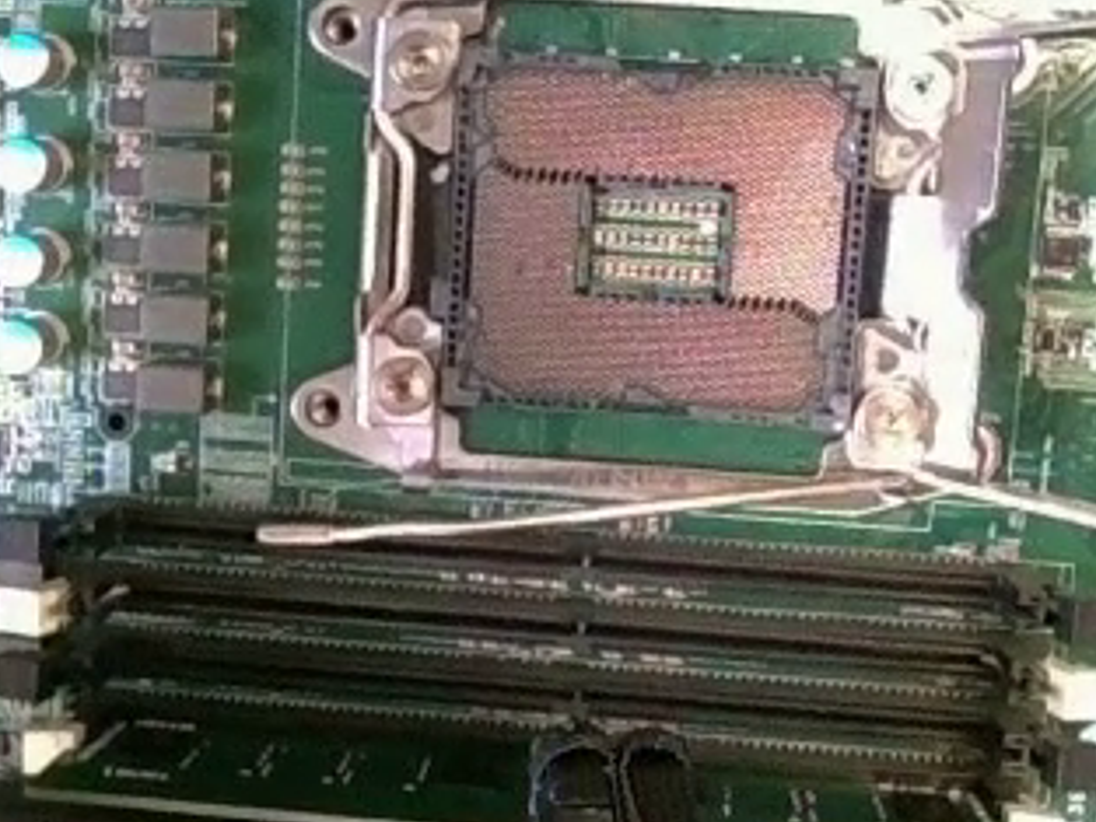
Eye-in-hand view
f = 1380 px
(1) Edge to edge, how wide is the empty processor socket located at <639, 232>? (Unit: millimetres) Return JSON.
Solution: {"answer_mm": 57}
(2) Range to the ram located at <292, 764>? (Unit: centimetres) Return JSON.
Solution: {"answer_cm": 19.5}
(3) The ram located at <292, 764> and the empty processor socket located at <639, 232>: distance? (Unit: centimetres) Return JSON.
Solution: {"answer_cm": 9.0}
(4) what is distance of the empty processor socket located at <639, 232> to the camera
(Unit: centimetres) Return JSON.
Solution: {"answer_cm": 19.8}
